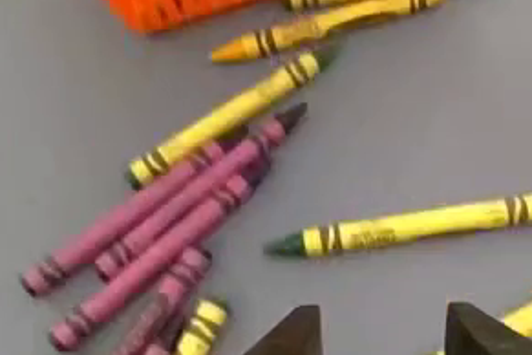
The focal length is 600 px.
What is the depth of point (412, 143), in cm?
21.1
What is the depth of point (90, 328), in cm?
18.8
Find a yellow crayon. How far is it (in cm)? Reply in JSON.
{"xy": [518, 211], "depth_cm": 19.1}
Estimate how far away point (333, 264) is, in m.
0.195
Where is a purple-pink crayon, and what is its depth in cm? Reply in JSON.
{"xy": [258, 147], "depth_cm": 20.7}
